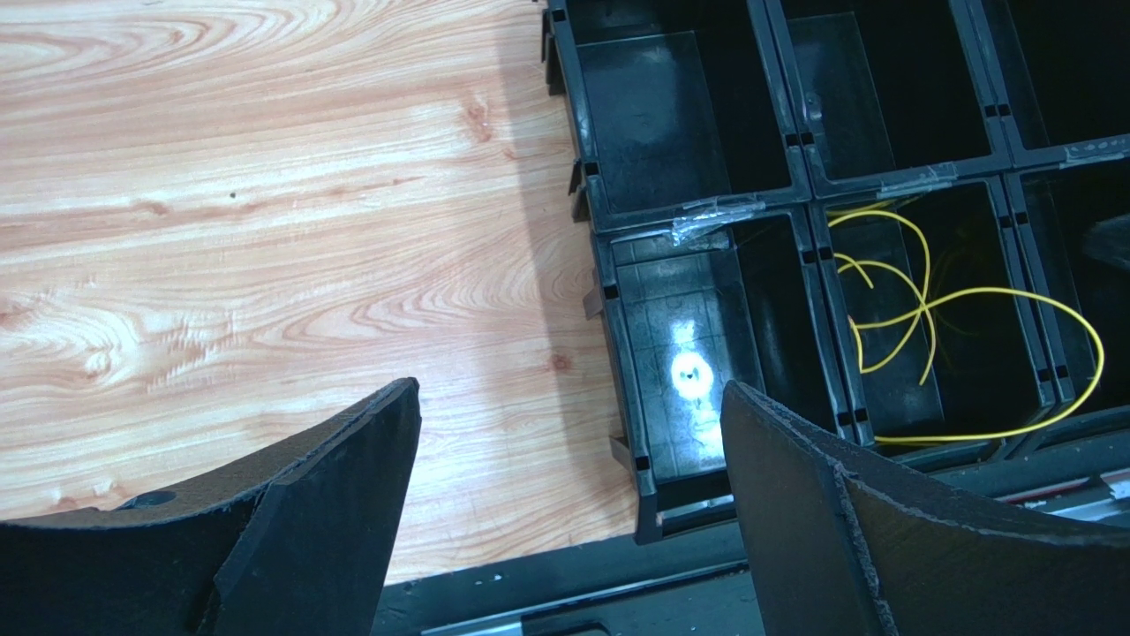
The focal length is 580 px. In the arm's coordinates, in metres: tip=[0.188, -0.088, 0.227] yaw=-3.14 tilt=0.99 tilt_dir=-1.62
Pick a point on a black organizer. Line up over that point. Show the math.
Black organizer: at (771, 113)
Where the gripper would land: (543, 392)
Error right in the picture ≈ 0.119 m
Error up in the picture ≈ 0.154 m
Picture right, in the arm's axes = (cos(yaw), sin(yaw)) = (cos(-3.14), sin(-3.14)) = (-1.000, -0.002)
Picture up, in the arm's axes = (-sin(yaw), cos(yaw)) = (0.002, -1.000)
Move = error right × picture right + error up × picture up = 0.119 × (-1.000, -0.002) + 0.154 × (0.002, -1.000) = (-0.119, -0.154) m
New position = tip + move = (0.188, -0.088) + (-0.119, -0.154) = (0.069, -0.242) m
Length of the move = √((-0.119)² + (-0.154)²) = 0.195 m
Already lined up (within 0.02 m)? 0.195 ≥ 0.02, so no
